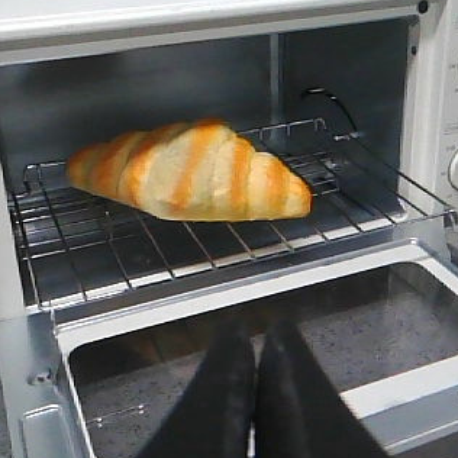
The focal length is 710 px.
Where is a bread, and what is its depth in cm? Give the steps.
Pixel: (194, 170)
Edges: (189, 123), (189, 219)
Apparent size = 219 - 123 = 96 px
Physical size ≈ 5.8 cm
Distance from the camera = focal length × physical size / apparent size = 710 × 5.8 / 96 = 42.9 cm
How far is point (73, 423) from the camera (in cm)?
33.1
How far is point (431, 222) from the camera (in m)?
0.473
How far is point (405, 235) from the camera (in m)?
0.475
